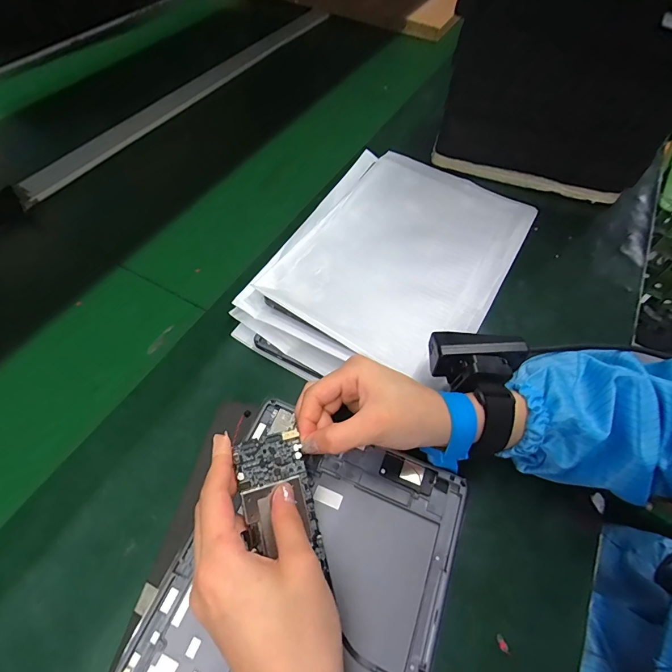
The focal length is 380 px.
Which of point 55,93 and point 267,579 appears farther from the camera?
point 55,93

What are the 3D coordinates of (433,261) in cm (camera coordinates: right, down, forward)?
(10.6, -8.1, 41.4)

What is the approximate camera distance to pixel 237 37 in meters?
0.826

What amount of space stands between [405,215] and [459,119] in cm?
15.7

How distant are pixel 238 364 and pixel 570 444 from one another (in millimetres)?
279

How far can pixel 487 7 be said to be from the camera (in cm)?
38.1

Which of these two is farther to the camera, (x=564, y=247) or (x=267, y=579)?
(x=564, y=247)

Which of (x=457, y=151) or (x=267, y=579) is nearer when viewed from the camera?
(x=267, y=579)

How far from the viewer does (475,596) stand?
0.890 ft

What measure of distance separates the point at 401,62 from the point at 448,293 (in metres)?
0.499

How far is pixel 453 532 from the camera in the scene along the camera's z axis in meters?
0.271

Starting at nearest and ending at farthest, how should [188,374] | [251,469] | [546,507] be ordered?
1. [251,469]
2. [546,507]
3. [188,374]

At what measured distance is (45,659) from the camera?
0.788ft

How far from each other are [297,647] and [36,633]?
0.200 metres

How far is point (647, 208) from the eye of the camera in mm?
479

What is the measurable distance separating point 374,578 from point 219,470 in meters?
0.131

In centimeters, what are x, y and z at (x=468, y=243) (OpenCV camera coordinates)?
(14.8, -10.3, 42.8)

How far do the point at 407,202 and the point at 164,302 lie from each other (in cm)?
29.7

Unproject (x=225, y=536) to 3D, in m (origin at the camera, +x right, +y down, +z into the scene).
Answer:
(-0.055, 0.099, 0.190)

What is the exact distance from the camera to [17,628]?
0.246 m

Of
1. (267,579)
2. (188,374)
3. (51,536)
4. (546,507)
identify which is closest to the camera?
(267,579)

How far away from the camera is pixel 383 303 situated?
38.1 centimetres

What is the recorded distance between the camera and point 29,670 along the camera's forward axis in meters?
0.237
